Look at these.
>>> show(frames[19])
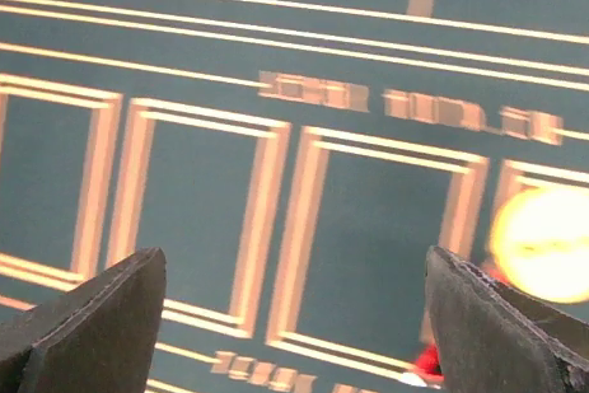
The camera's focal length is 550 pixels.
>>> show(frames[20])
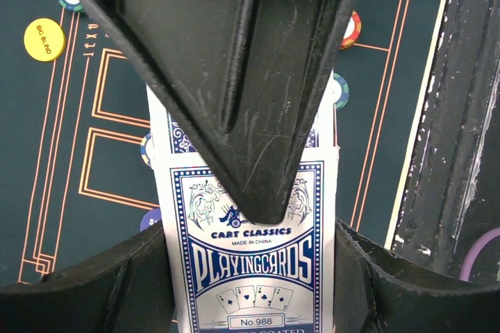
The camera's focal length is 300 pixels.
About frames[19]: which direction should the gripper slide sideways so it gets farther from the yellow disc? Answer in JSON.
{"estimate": "left"}

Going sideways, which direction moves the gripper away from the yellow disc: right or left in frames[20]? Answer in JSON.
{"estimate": "right"}

